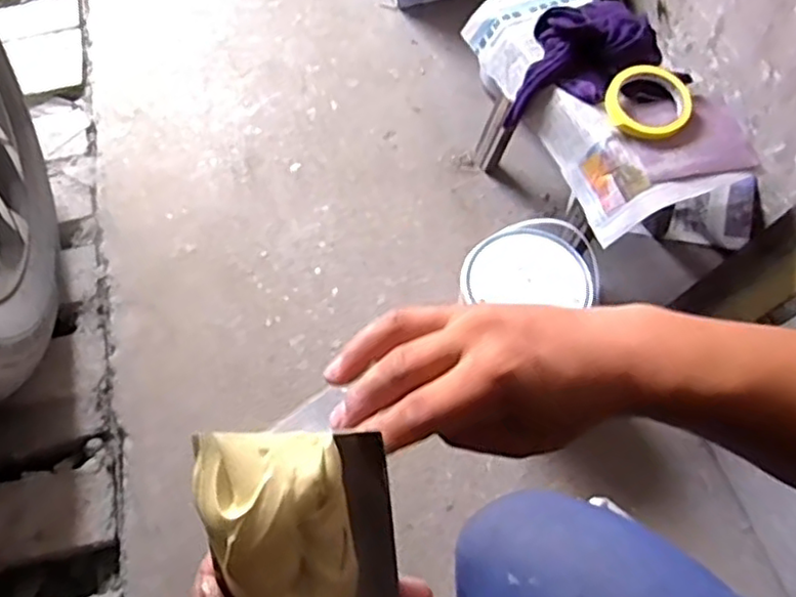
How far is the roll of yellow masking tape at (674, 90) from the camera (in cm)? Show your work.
Edge pixels: (603, 103), (693, 103)
True span ≈ 11.0 cm
Span in the image = 693 - 603 = 90 px
Focal length ≈ 680 px
Distance from the camera = focal length * true span / span in the image = 680 * 11.0 / 90 = 83.1 cm
